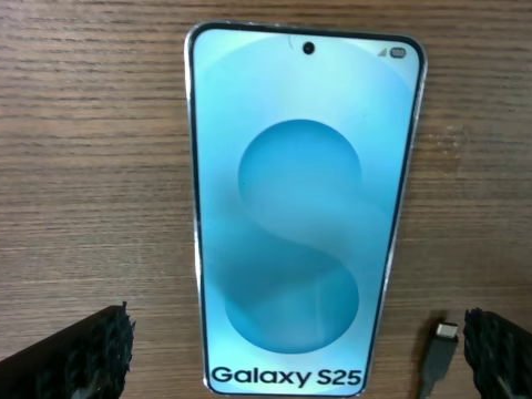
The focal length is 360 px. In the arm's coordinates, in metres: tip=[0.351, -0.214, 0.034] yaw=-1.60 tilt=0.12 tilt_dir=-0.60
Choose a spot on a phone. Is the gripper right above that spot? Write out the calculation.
Phone: at (306, 94)
Going straight down, the gripper lands at: (296, 259)
Gap right in the image: about 0.002 m
Gap up in the image: about 0.056 m
Image right, in the arm's axes = (cos(yaw), sin(yaw)) = (cos(-1.60), sin(-1.60)) = (-0.029, -1.000)
Image up, in the arm's axes = (-sin(yaw), cos(yaw)) = (1.000, -0.029)
Move = gap right * image right + gap up * image up = 0.002 * (-0.029, -1.000) + 0.056 * (1.000, -0.029) = (0.056, -0.004) m
New position = tip + move = (0.351, -0.214) + (0.056, -0.004) = (0.407, -0.218) m
Length of the move = sqrt(0.056^2 + (-0.004)^2) = 0.056 m
Lined up (within 0.02 m)? 0.056 >= 0.02, so no
